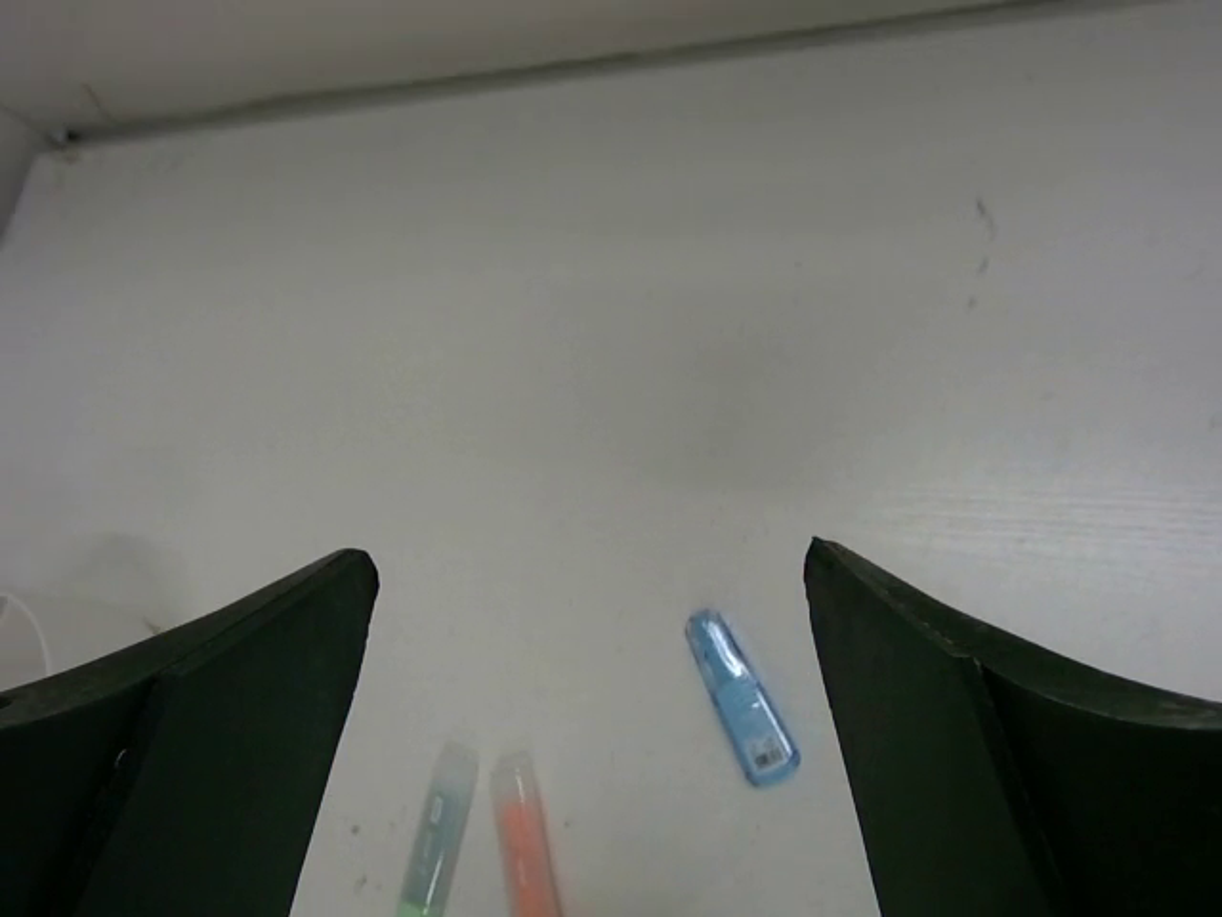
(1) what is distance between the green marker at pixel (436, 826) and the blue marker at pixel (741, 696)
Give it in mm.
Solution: About 181 mm.
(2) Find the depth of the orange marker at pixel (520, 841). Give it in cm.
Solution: Depth: 38.2 cm.
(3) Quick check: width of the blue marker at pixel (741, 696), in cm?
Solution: 2.5 cm
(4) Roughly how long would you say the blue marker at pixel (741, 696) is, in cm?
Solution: 8.7 cm or so.
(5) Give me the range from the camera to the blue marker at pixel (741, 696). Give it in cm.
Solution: I'd estimate 35.9 cm.
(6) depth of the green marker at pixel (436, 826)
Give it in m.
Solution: Its depth is about 0.399 m.
